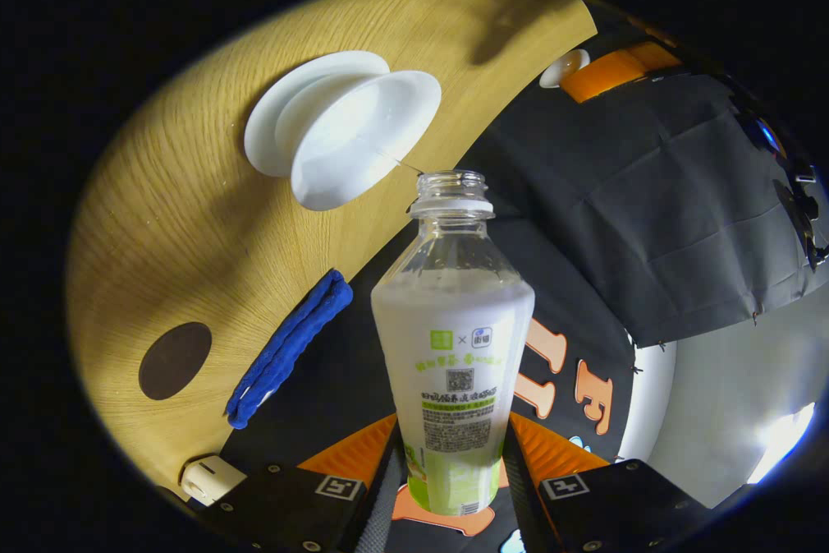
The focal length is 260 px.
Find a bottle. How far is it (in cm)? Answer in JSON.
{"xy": [453, 300], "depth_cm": 7.5}
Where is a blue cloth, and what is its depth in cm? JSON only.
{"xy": [329, 297], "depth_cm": 40.5}
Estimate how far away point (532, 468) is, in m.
0.076
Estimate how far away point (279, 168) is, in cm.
8.5
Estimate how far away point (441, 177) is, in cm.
8.4
